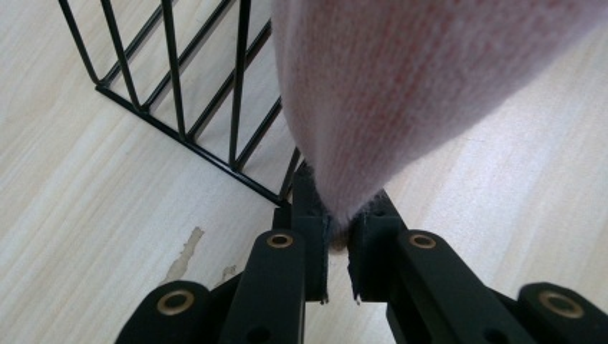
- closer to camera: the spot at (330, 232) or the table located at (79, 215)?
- the spot at (330, 232)
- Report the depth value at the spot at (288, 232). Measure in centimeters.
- approximately 7.6 centimeters
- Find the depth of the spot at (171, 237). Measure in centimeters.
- approximately 16.9 centimeters
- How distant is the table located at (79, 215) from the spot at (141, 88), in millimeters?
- approximately 81 millimeters
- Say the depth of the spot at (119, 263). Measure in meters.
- approximately 0.167 meters
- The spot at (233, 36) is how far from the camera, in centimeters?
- approximately 18.9 centimeters
